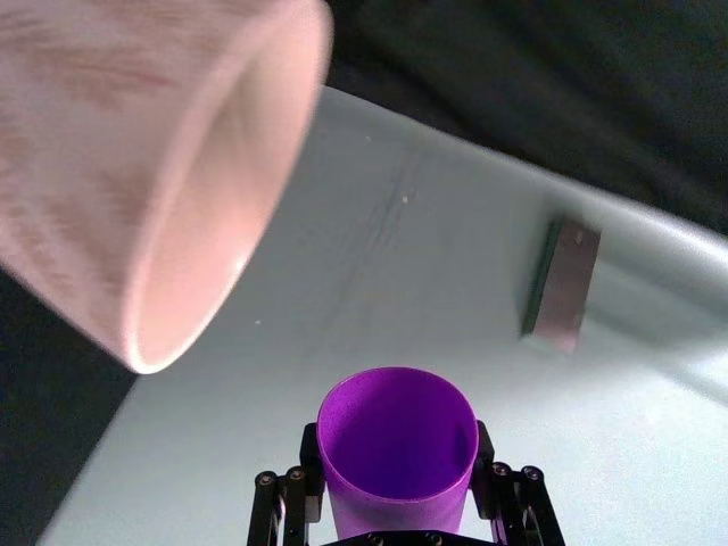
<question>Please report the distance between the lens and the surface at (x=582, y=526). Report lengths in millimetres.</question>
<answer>around 730 mm</answer>
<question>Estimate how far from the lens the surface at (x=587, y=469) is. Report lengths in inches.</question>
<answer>around 30 in</answer>
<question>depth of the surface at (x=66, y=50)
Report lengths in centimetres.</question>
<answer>around 10 cm</answer>
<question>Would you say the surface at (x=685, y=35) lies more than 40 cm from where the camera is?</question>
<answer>yep</answer>
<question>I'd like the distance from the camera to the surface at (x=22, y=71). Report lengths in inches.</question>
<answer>around 4 in</answer>
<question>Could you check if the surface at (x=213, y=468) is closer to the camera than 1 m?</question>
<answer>yep</answer>
